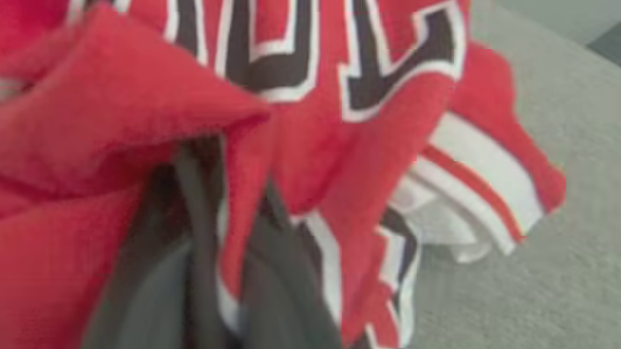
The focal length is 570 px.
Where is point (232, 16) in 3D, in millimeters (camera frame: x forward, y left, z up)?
(134, 18, 37)

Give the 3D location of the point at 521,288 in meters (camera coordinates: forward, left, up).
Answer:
(0.193, -0.062, -0.034)

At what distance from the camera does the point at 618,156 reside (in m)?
0.25

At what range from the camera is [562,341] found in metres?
0.19

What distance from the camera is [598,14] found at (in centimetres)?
63.8

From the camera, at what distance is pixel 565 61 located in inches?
10.82

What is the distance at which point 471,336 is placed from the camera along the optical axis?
17.6 centimetres

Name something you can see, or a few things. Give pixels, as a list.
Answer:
- garment [146, 97]

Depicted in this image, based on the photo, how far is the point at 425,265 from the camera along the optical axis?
0.18 metres

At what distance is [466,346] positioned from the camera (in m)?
0.17

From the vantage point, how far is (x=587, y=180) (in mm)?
231
